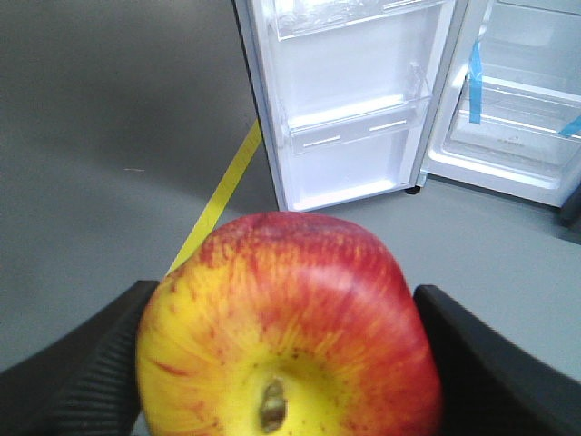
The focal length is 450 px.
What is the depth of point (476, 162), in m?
1.22
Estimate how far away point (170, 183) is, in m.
1.40
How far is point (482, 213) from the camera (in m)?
1.24
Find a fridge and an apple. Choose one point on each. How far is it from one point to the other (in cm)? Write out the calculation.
Fridge: at (384, 94), depth ≈ 90.3 cm
Apple: at (285, 331), depth ≈ 9.1 cm
Gap in the image plane ≈ 31.1 cm
Depth gap = 90.3 - 9.1 = 81.2 cm
Distance = √(gap in the image plane² + depth gap²) = √(31.1² + 81.2²) = 87.0 cm
